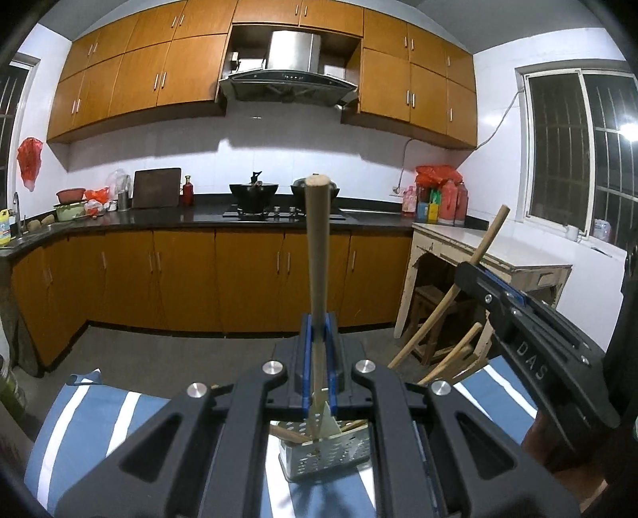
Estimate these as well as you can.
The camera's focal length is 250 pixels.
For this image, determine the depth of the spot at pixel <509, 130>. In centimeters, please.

The depth is 124.0 cm.

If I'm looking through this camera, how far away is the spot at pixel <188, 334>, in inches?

Roughly 56.3 in.

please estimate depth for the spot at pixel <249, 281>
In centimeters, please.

Somewhere near 137.1 cm.

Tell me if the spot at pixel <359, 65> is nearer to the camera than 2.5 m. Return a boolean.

true

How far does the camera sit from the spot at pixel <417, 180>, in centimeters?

About 191.3 cm.

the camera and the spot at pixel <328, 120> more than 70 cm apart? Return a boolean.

true

